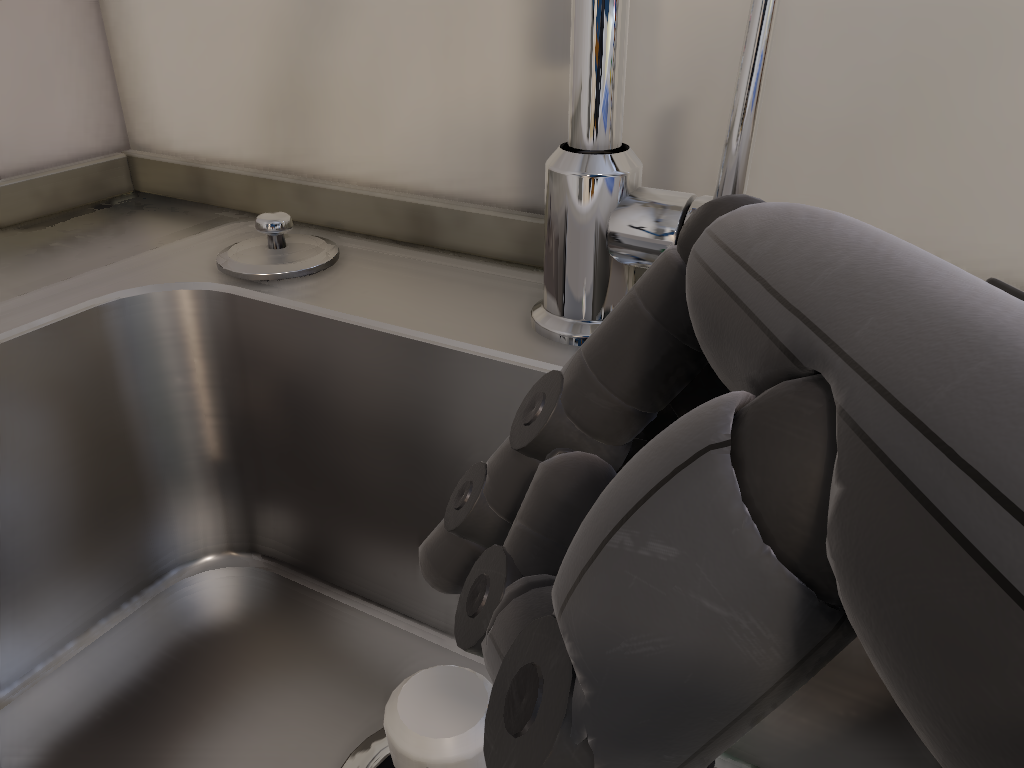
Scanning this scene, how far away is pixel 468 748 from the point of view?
210 mm

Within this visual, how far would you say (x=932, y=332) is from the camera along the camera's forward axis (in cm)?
7.8

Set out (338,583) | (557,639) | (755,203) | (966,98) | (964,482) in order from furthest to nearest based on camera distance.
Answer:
1. (338,583)
2. (966,98)
3. (755,203)
4. (557,639)
5. (964,482)

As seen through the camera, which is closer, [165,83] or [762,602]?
[762,602]

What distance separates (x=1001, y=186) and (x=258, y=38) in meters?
0.418

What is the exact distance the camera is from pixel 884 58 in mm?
353

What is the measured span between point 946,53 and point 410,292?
10.31 inches

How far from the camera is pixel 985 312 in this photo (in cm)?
7.9

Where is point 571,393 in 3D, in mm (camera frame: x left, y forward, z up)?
(-11, 148, -2)

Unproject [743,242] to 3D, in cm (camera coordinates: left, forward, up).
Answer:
(-3.1, 11.3, 1.9)

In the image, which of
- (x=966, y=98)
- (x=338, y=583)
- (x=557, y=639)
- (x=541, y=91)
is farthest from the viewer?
(x=338, y=583)

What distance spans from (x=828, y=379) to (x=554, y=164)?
0.284 metres

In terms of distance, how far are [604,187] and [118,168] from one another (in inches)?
16.36

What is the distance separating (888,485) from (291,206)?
52.0 cm

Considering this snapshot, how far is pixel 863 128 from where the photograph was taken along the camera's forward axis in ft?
1.206

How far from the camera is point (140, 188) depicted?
61.2cm

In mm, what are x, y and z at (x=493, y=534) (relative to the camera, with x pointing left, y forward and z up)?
(4, 164, -30)

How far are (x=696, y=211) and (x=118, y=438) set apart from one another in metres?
0.398

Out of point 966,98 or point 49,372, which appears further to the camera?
point 49,372

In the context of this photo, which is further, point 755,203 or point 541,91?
point 541,91

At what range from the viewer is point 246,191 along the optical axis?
0.559m

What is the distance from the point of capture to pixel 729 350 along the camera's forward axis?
0.352 feet

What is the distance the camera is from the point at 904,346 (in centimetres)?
7.9
